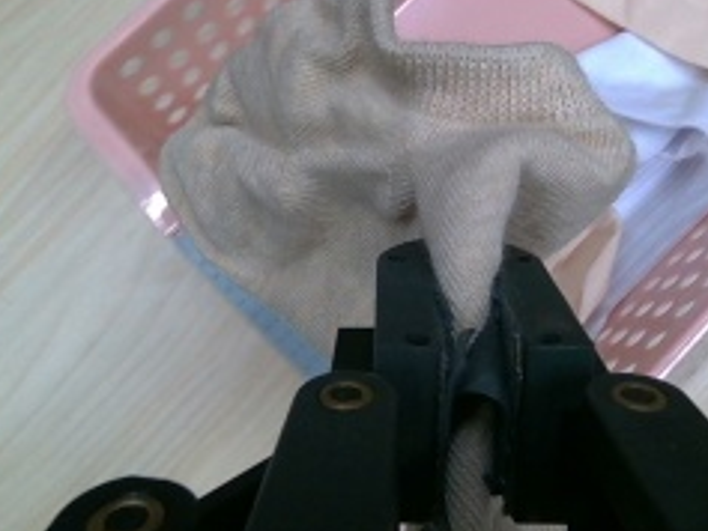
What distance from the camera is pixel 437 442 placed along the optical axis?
79mm

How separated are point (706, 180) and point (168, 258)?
0.241 metres

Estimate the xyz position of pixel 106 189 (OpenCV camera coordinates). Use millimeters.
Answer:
(-113, -35, 304)

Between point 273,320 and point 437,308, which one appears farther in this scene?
point 273,320

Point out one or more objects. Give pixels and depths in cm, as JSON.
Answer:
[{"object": "beige sock", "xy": [392, 147], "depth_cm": 9.9}]

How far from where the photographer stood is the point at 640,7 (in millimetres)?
292

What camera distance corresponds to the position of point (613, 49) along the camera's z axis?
0.952ft

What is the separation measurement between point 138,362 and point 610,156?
248 mm

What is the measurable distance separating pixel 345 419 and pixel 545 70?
0.201 feet

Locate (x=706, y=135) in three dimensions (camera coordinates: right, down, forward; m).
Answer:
(0.142, -0.052, 0.250)

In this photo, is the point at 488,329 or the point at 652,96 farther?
the point at 652,96

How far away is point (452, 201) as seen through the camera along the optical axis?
0.088 metres

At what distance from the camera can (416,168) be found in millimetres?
96

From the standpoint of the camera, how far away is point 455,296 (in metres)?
0.088

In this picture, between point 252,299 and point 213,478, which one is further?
point 213,478

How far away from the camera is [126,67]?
0.235m

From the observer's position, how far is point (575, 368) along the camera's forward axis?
7.7 centimetres

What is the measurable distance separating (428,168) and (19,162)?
27.2cm
